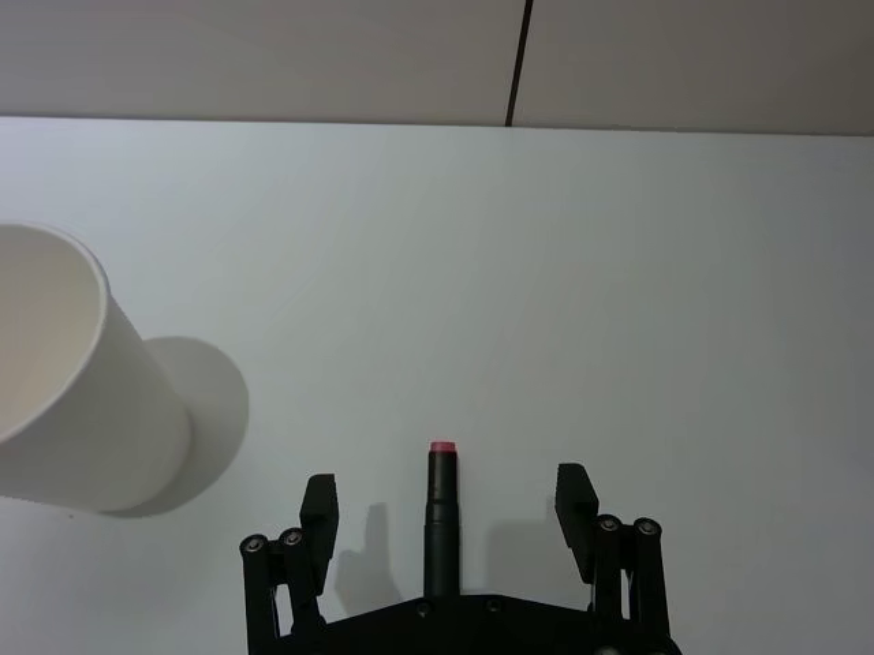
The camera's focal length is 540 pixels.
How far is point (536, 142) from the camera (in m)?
0.419
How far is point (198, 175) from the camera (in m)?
0.401
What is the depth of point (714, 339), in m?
0.355
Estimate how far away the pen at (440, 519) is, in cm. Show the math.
Physical span ~ 1.8 cm
Endpoints: (425, 519), (459, 519)
Span in pixels = 459 - 425 = 34 px
Distance = focal length * physical span / span in pixels = 540 * 1.8 / 34 = 28.6 cm
